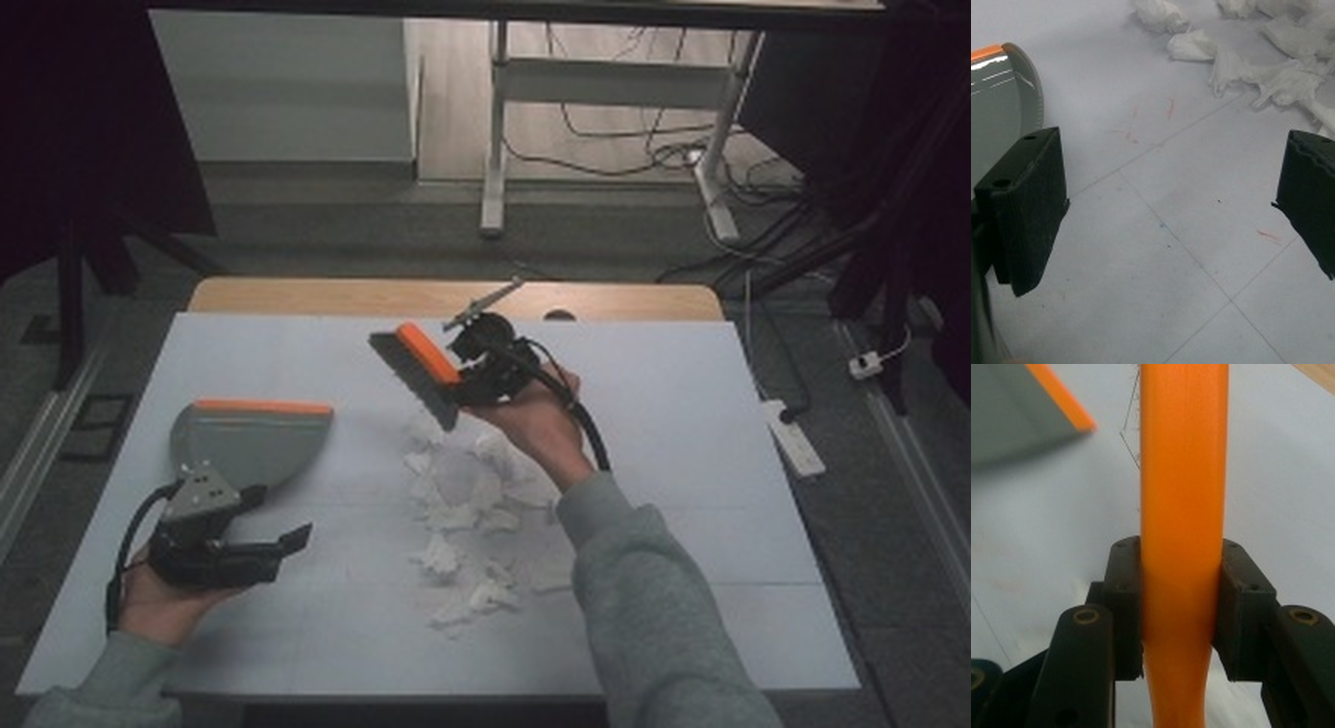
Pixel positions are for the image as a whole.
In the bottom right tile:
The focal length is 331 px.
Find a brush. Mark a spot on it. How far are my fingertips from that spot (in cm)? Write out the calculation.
Where the fingertips would meet: at (1170, 565), depth ~ 11.2 cm
Brush: at (1182, 501), depth ~ 8.4 cm
Ahead = object depth - fingertip depth = 8.4 - 11.2 = -2.8 cm
Right of the fingertips ~ 0.1 cm
Down from the fingertips ~ -1.8 cm
Straight-line distance = sqrt(ahead**2 + right**2 + down**2) = sqrt((-2.8)**2 + 0.1**2 + (-1.8)**2) = 3.3 cm
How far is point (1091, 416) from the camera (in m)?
0.258
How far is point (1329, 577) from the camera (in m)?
0.201
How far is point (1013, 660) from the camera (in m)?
0.195
